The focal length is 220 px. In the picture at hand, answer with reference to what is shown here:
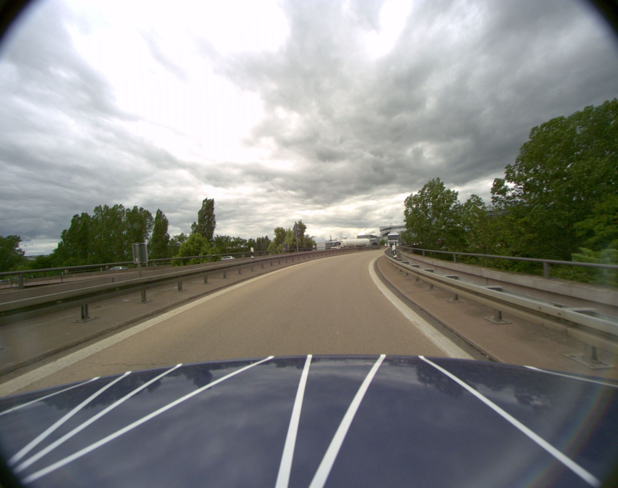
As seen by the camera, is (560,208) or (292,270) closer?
(292,270)

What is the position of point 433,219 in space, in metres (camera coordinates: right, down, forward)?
(20.82, -4.52, 36.61)

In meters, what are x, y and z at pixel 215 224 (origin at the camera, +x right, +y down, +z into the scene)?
(-23.49, -5.45, 53.59)

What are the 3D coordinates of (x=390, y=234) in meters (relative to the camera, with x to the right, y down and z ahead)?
(17.52, -2.56, 47.56)

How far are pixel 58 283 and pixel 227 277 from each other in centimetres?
5566

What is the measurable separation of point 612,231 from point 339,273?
86.0 feet

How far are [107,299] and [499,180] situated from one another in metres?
46.2

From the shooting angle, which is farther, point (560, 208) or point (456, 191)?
point (456, 191)

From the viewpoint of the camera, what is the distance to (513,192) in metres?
30.9

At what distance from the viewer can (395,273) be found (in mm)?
10117

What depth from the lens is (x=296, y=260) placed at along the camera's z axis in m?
21.1

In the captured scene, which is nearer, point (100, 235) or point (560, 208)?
point (560, 208)

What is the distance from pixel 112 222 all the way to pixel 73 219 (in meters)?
19.1

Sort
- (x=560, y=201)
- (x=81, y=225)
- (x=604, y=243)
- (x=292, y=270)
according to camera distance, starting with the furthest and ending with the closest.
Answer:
(x=81, y=225) → (x=560, y=201) → (x=604, y=243) → (x=292, y=270)

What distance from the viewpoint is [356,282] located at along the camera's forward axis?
8743 mm

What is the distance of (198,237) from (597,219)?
44070 millimetres

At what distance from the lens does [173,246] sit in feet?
186

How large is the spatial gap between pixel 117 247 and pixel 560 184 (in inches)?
3528

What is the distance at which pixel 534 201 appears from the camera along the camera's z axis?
28344mm

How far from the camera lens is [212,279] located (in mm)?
9827

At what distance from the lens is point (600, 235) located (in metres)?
19.9

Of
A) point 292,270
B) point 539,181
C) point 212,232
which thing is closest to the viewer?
point 292,270

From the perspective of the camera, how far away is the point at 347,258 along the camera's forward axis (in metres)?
21.4
